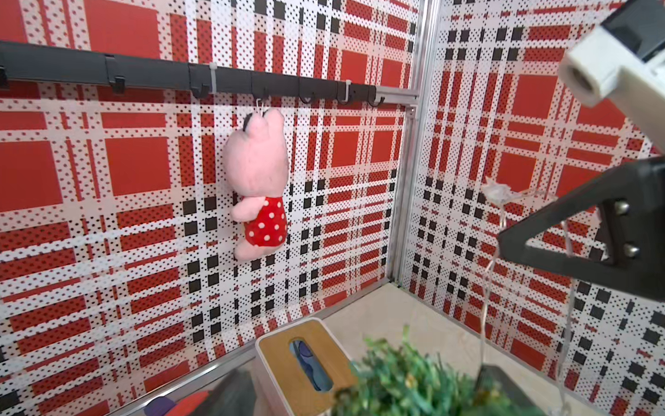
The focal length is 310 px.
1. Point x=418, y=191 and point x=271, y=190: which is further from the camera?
point x=418, y=191
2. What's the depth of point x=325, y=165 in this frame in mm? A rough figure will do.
645
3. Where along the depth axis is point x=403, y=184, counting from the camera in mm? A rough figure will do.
801
